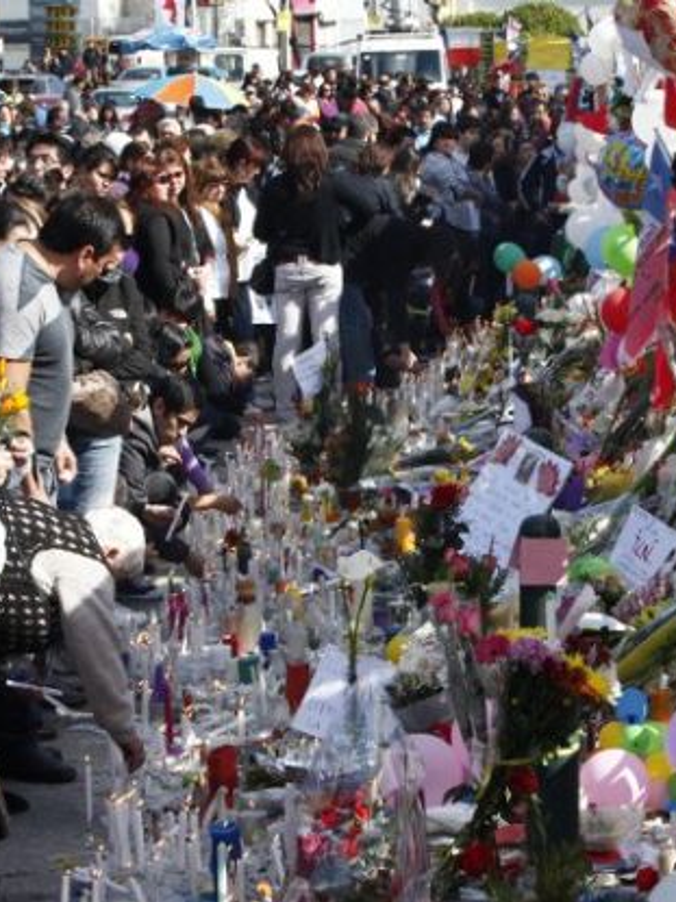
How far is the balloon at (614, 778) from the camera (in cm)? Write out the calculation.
Edge pixels: (579, 780), (650, 780)
Actual size ~ 16.3 cm
Size in pixels = 650 - 579 = 71 px
Focal length ~ 2520 px
Distance from the camera = focal length * actual size / size in pixels = 2520 * 16.3 / 71 = 578.5 cm
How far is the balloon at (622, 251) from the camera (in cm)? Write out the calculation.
Edge pixels: (627, 223), (619, 278)
Actual size ~ 23.9 cm
Size in pixels = sqrt((627 - 619)**2 + (278 - 223)**2) = 56 px
Distance from the camera = focal length * actual size / size in pixels = 2520 * 23.9 / 56 = 1075.5 cm
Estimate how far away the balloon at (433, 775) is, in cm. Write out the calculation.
Edge pixels: (429, 733), (429, 807)
Actual size ~ 17.6 cm
Size in pixels = 807 - 733 = 74 px
Distance from the camera = focal length * actual size / size in pixels = 2520 * 17.6 / 74 = 599.4 cm
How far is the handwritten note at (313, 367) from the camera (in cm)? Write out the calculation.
Edge pixels: (317, 342), (304, 399)
Actual size ~ 26.4 cm
Size in pixels = sqrt((317 - 304)**2 + (399 - 342)**2) = 58 px
Distance from the camera = focal length * actual size / size in pixels = 2520 * 26.4 / 58 = 1147.0 cm
